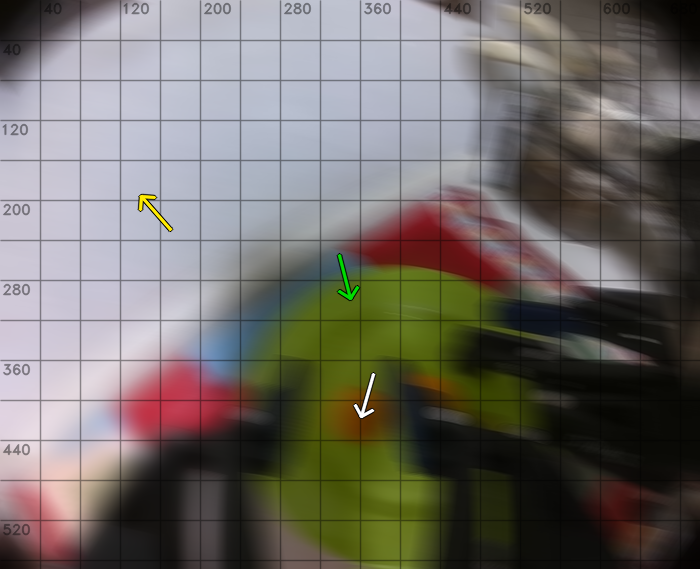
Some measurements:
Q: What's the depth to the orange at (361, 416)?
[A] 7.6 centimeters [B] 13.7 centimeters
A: [B] 13.7 centimeters
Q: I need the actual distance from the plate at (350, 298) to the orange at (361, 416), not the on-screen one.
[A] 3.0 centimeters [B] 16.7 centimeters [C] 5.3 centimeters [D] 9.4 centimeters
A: [D] 9.4 centimeters
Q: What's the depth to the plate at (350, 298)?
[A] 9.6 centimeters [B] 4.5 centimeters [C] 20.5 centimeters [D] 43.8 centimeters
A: [C] 20.5 centimeters
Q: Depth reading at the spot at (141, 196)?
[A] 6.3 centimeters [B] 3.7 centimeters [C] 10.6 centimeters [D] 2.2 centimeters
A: [C] 10.6 centimeters
